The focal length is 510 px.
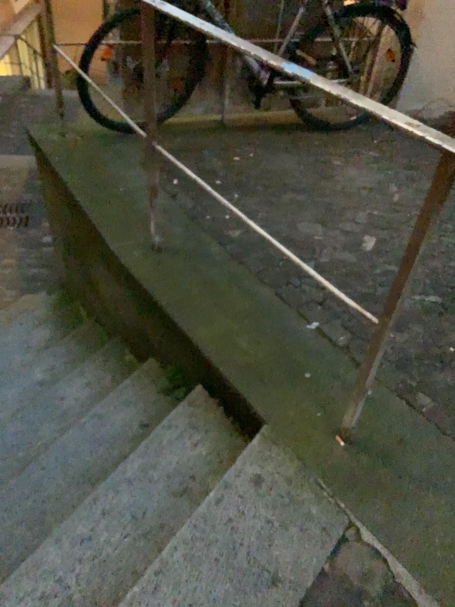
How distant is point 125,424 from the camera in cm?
188

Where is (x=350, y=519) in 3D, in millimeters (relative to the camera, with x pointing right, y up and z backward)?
(315, -564, -1293)

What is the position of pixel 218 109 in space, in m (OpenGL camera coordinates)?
(-0.05, 1.10, -2.98)

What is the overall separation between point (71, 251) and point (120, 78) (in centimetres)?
100

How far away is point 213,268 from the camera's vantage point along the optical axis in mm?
2029

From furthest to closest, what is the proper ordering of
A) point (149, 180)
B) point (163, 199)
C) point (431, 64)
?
point (431, 64) > point (149, 180) > point (163, 199)

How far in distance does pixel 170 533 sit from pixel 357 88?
2518mm

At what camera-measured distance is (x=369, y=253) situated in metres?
2.16

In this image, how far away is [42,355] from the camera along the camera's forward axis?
270 cm

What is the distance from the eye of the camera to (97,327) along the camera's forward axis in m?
2.79

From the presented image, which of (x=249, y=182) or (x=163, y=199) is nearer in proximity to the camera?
(x=163, y=199)

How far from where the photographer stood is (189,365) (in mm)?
1919

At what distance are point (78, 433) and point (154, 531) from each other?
59 centimetres

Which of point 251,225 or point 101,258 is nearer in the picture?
point 251,225

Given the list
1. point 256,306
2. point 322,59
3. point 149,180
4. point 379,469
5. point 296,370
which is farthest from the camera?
point 322,59

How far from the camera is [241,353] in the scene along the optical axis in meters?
1.70

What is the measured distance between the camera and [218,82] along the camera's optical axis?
2871 millimetres

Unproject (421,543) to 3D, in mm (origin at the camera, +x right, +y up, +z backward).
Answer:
(480, -604, -1251)

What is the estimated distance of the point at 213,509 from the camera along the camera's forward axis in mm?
1302

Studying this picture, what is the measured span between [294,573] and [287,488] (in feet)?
0.70

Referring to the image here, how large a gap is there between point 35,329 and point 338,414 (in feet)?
7.24

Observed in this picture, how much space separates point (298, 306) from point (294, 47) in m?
1.54

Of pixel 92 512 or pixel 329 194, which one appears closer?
pixel 92 512
